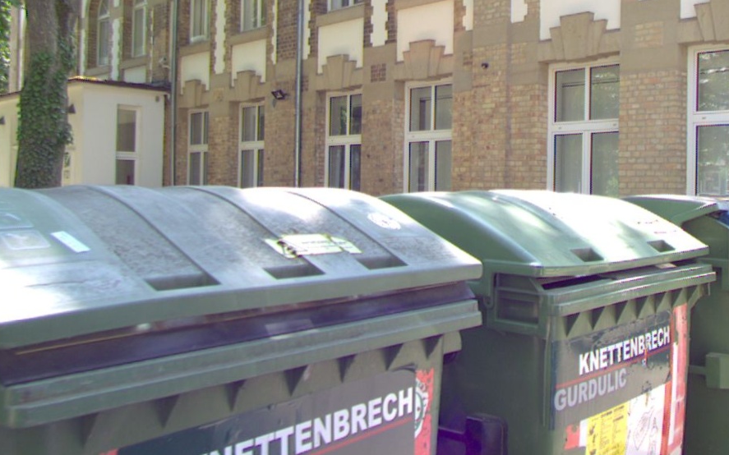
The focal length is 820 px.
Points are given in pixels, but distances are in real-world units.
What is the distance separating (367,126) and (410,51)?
154 centimetres

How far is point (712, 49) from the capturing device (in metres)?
10.3

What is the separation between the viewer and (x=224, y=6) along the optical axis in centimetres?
1732

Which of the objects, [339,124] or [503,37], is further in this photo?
[339,124]

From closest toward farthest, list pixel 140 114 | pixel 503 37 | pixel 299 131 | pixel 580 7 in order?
pixel 580 7 → pixel 503 37 → pixel 299 131 → pixel 140 114

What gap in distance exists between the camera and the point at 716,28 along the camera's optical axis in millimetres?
9509

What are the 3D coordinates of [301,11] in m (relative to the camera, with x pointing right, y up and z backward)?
(-1.19, 3.91, -15.22)

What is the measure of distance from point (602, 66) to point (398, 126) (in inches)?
144

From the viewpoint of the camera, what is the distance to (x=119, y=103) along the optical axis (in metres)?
18.4

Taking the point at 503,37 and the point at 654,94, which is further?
the point at 503,37

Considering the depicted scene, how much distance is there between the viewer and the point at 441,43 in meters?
12.7

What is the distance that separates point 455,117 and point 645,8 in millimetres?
3378

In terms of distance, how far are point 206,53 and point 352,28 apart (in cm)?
482

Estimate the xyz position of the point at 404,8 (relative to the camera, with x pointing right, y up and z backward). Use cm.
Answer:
(68, 351, -1341)

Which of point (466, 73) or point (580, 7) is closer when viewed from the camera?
point (580, 7)

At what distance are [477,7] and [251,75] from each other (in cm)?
599

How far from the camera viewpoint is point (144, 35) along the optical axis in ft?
67.1

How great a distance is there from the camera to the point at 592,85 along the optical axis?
11.4 m

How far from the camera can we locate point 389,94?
536 inches

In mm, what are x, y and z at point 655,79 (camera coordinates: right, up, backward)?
(3671, 1797, -10139)

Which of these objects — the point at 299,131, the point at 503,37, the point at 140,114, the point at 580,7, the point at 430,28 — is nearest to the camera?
the point at 580,7

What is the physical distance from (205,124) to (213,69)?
1.39 m

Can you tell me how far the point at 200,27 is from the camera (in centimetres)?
1900
